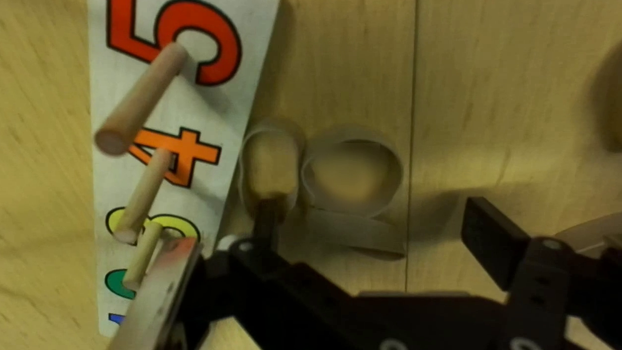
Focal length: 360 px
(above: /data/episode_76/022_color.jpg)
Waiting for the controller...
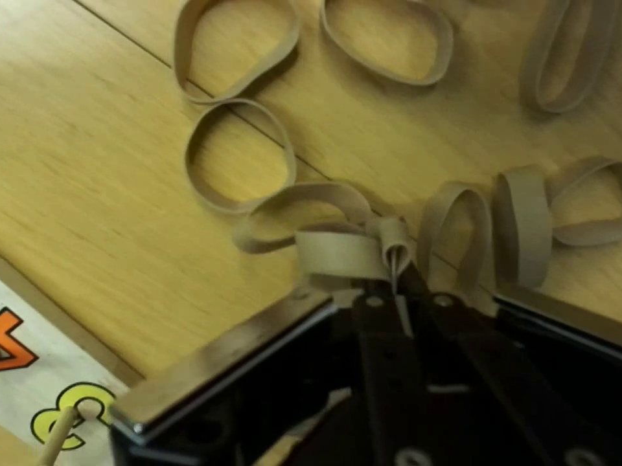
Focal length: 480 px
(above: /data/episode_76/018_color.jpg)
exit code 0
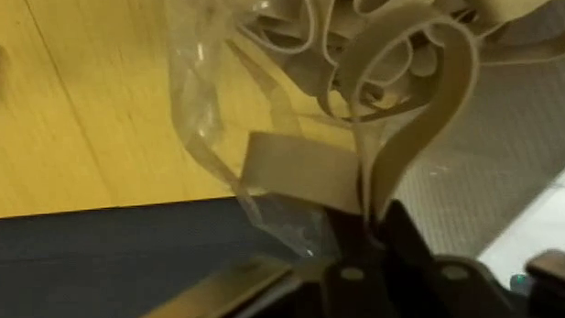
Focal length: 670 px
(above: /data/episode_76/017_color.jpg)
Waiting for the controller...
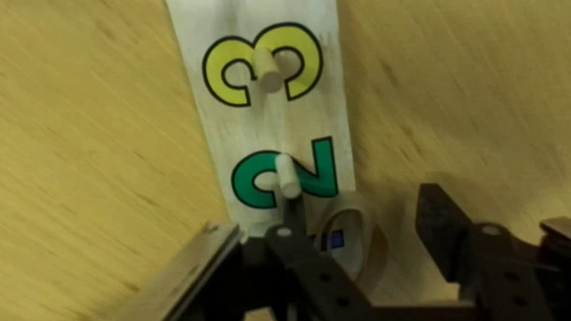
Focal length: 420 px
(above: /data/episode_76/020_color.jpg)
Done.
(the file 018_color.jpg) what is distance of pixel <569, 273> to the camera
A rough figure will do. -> Approx. 8 inches
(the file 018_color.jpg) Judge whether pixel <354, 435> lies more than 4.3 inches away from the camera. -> No
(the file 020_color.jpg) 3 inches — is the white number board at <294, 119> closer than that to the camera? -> No
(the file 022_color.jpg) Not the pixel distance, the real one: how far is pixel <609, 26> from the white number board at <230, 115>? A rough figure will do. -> Approx. 5 inches
